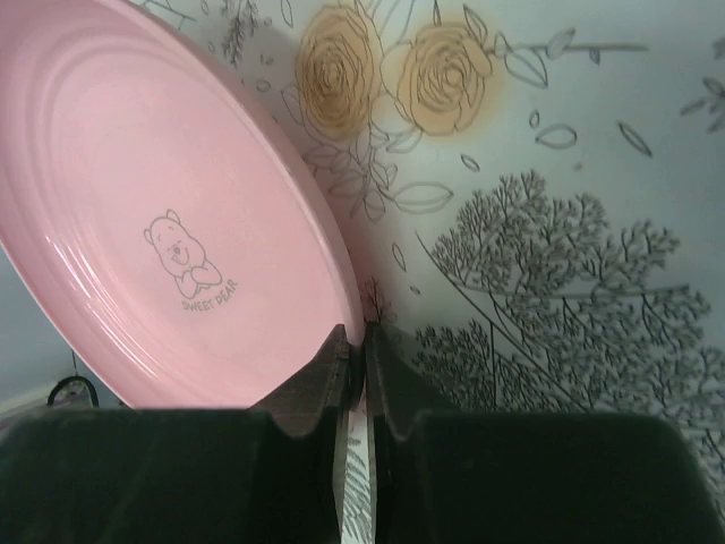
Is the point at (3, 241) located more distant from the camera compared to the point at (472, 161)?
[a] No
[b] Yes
[b] Yes
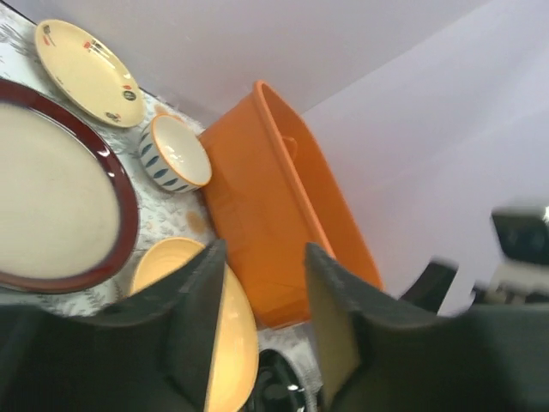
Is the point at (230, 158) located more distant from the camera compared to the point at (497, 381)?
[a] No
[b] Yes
[b] Yes
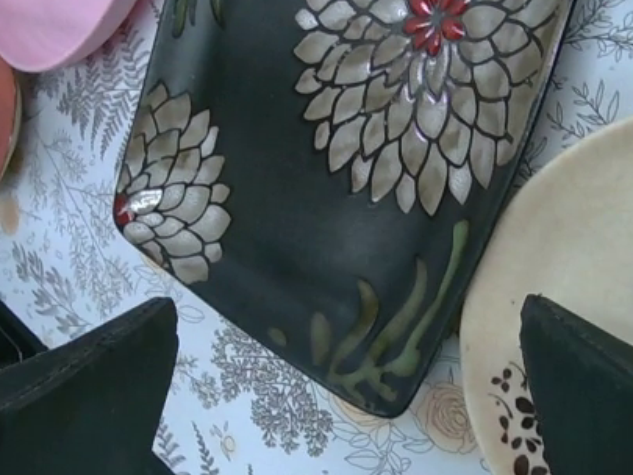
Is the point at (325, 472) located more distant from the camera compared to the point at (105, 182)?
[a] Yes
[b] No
[b] No
